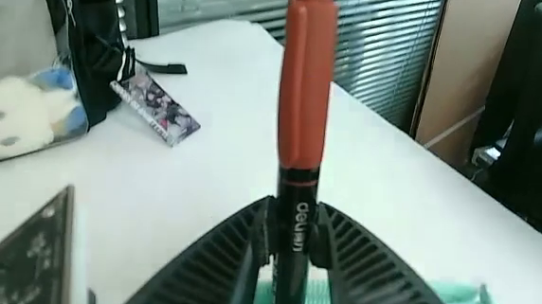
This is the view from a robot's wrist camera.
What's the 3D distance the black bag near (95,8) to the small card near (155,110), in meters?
Somewhere around 0.116 meters.
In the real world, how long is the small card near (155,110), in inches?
Somewhere around 3.5 inches.
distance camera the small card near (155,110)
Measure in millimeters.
About 472 millimeters.
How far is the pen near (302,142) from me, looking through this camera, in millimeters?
The camera is 121 millimeters from the pen near (302,142).
